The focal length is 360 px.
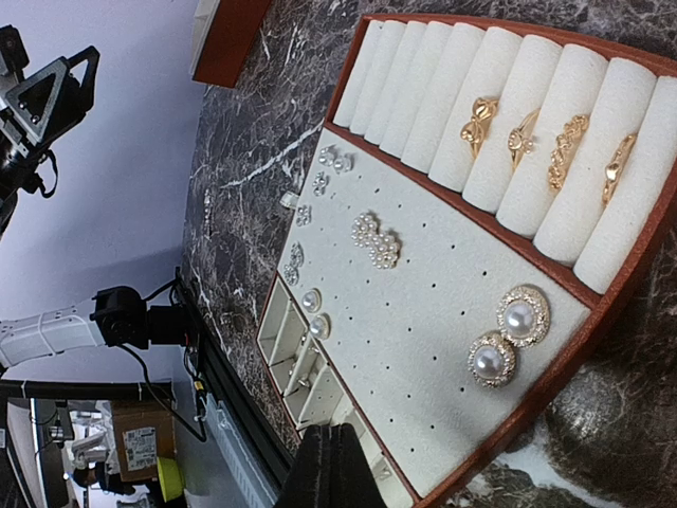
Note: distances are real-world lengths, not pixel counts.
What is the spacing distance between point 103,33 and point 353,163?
2.377 ft

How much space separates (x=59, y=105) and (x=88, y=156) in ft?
1.311

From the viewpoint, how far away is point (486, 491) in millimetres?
107

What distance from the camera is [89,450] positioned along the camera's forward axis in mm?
958

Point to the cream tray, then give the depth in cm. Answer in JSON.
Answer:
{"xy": [423, 318], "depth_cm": 11.5}

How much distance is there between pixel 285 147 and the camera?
27.4 centimetres

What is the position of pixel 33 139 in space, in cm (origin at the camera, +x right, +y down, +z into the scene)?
(-28.4, -11.1, 25.6)

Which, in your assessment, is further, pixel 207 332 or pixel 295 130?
pixel 207 332

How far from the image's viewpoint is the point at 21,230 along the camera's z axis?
1.763ft

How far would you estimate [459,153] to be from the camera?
0.347ft

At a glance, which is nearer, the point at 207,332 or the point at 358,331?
the point at 358,331

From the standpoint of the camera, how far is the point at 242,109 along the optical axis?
388 millimetres

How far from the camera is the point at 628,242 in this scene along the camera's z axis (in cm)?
6.2

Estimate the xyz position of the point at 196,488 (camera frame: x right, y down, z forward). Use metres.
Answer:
(-0.244, 0.429, 0.541)

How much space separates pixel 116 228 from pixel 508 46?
28.97 inches

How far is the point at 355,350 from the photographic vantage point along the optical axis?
5.71 inches

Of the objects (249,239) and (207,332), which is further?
(207,332)

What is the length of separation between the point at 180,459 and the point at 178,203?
573 mm
